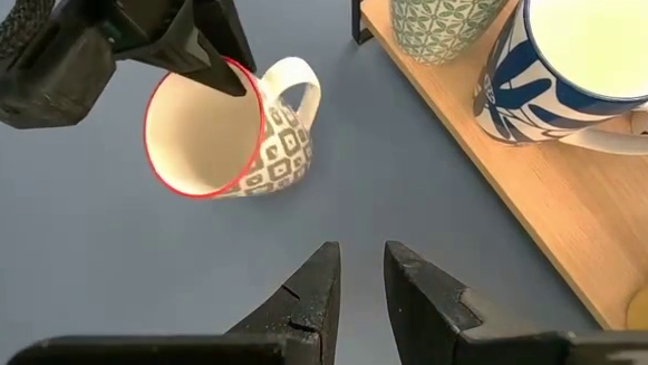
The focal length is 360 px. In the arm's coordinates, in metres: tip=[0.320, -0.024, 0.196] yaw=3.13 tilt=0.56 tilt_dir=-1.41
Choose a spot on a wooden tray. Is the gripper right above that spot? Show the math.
Wooden tray: pixel (600, 205)
Going straight down, the gripper lands at: (372, 268)
Offset right in the image ≈ 0.172 m
Offset up in the image ≈ 0.046 m
Image right, in the arm's axes = (cos(yaw), sin(yaw)) = (cos(3.13), sin(3.13)) = (-1.000, 0.012)
Image up, in the arm's axes = (-sin(yaw), cos(yaw)) = (-0.012, -1.000)
Move = offset right × image right + offset up × image up = 0.172 × (-1.000, 0.012) + 0.046 × (-0.012, -1.000) = (-0.173, -0.044) m
Target = tip + move = (0.320, -0.024) + (-0.173, -0.044) = (0.147, -0.068) m
Distance to move = √((-0.173)² + (-0.044)²) = 0.179 m
Lined up (within 0.02 m)? 0.179 ≥ 0.02, so no
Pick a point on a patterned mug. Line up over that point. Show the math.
Patterned mug: pixel (437, 26)
Going straight down, the gripper lands at: (372, 268)
Offset right in the image ≈ 0.045 m
Offset up in the image ≈ 0.152 m
Image right, in the arm's axes = (cos(yaw), sin(yaw)) = (cos(3.13), sin(3.13)) = (-1.000, 0.012)
Image up, in the arm's axes = (-sin(yaw), cos(yaw)) = (-0.012, -1.000)
Move = offset right × image right + offset up × image up = 0.045 × (-1.000, 0.012) + 0.152 × (-0.012, -1.000) = (-0.047, -0.151) m
Target = tip + move = (0.320, -0.024) + (-0.047, -0.151) = (0.273, -0.175) m
Distance to move = √((-0.047)² + (-0.151)²) = 0.158 m
Already lined up (within 0.02 m)? 0.158 ≥ 0.02, so no
